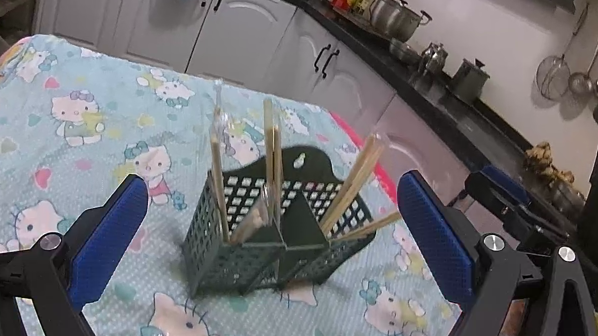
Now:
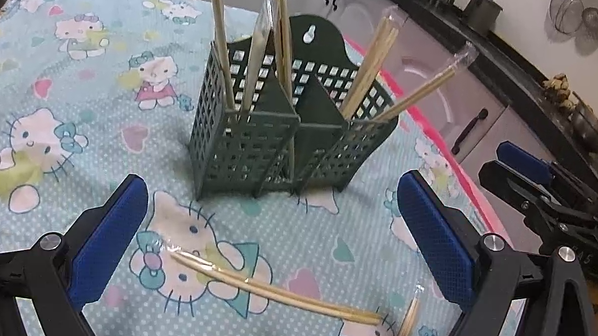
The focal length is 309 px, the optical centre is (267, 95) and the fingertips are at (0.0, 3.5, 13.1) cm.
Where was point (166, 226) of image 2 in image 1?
[165, 322]
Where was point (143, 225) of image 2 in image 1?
[144, 322]
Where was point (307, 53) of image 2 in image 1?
[296, 176]
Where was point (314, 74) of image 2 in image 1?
[301, 191]
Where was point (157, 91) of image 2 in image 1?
[152, 187]
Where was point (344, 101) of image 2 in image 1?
[328, 210]
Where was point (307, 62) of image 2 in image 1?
[295, 182]
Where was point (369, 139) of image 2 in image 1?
[348, 248]
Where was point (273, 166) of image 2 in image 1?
[260, 275]
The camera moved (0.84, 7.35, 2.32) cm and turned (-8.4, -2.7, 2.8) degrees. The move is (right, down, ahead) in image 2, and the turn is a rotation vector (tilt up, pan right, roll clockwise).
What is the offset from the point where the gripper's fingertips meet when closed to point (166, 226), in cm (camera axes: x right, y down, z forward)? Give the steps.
Same point in image 1: (165, 322)
Lens distortion: too large to triangulate
Depth ≈ 22.4 cm
Right of the camera ≈ -8.2 cm
Down from the camera ≈ 10.6 cm
Offset = (right, down, depth) - fingertips = (-8.2, 10.6, 22.4) - (0.0, 3.5, 13.1) = (-8.2, 7.1, 9.3) cm
Would the fingertips close on that exact spot? no
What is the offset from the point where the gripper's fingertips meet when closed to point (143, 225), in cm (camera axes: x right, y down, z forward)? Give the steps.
Same point in image 1: (144, 322)
Lens distortion: too large to triangulate
Depth ≈ 21.7 cm
Right of the camera ≈ -10.0 cm
Down from the camera ≈ 10.4 cm
Offset = (right, down, depth) - fingertips = (-10.0, 10.4, 21.7) - (0.0, 3.5, 13.1) = (-10.0, 6.9, 8.6) cm
Would the fingertips close on that exact spot? no
